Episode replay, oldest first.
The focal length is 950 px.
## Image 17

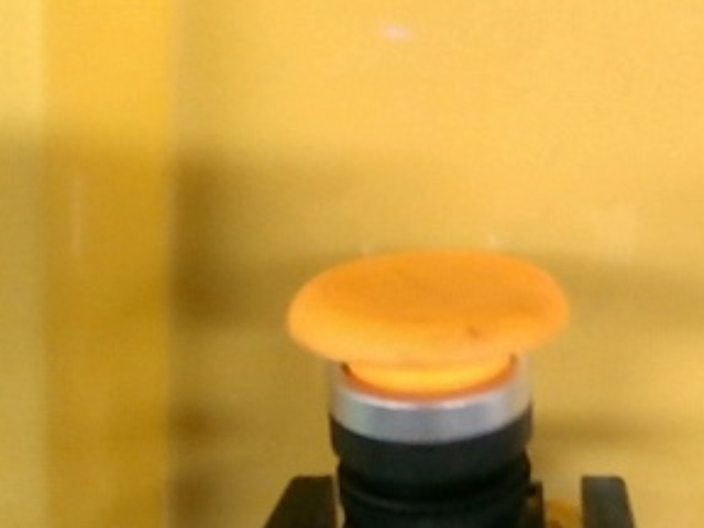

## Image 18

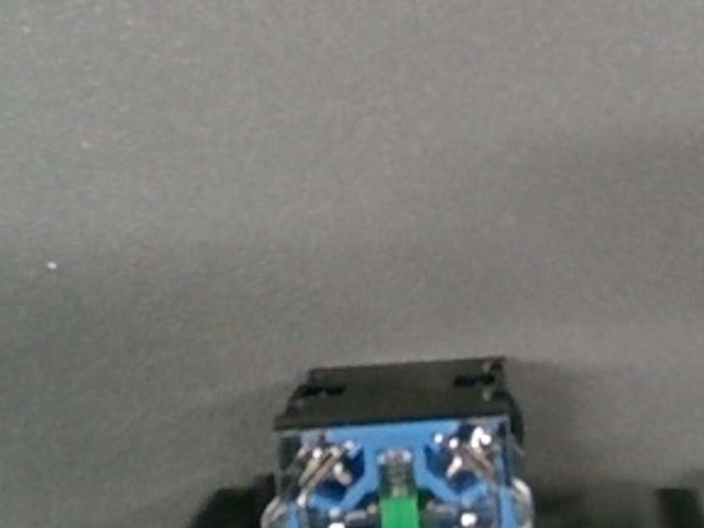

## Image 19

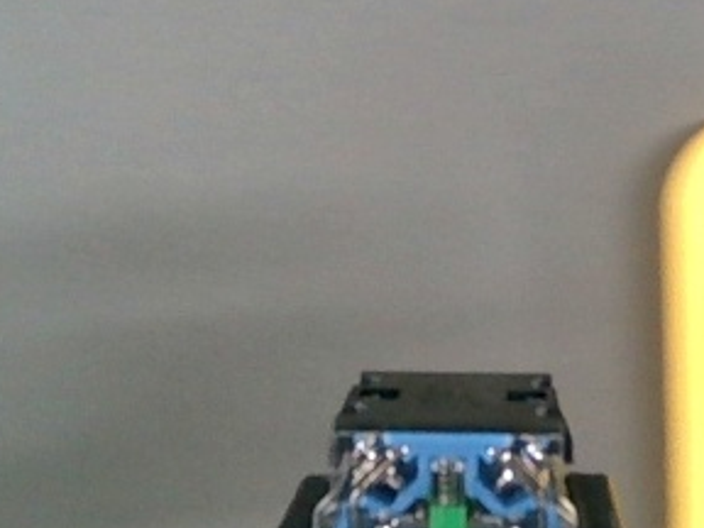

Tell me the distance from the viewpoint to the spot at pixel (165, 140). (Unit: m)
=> 0.388 m
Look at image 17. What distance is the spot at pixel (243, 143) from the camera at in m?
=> 0.163 m
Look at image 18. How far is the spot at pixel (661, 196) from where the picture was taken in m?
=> 0.147 m
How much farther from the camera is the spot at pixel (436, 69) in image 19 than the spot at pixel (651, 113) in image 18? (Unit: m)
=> 0.220 m
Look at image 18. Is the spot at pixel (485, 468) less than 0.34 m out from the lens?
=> yes
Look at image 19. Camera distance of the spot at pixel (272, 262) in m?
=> 0.397 m
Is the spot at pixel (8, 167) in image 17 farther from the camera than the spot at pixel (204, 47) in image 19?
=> no
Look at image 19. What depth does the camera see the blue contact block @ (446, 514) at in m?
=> 0.128 m
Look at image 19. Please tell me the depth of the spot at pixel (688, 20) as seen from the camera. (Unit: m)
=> 0.343 m
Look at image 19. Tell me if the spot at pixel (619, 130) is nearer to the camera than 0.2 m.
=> no
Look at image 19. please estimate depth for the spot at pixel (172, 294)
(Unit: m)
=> 0.407 m
